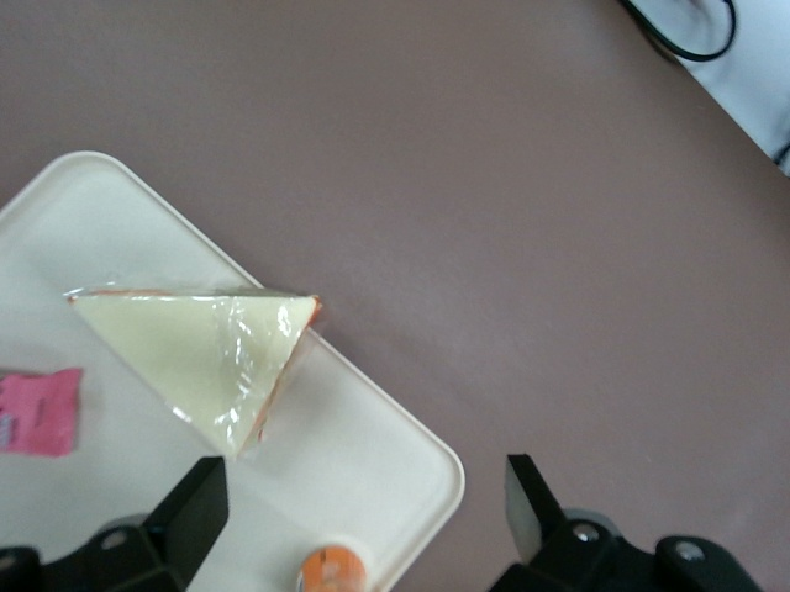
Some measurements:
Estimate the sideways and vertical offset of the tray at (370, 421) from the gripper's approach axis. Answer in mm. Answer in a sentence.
The gripper should go 14 mm to the left and 68 mm down.
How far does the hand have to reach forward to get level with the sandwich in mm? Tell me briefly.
147 mm more.
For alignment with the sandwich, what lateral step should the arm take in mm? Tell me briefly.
116 mm to the left, more or less.
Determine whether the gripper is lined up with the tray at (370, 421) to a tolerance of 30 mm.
No.
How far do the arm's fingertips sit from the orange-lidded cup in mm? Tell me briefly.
approx 238 mm
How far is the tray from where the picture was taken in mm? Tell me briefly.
Roughly 362 mm from the viewpoint.
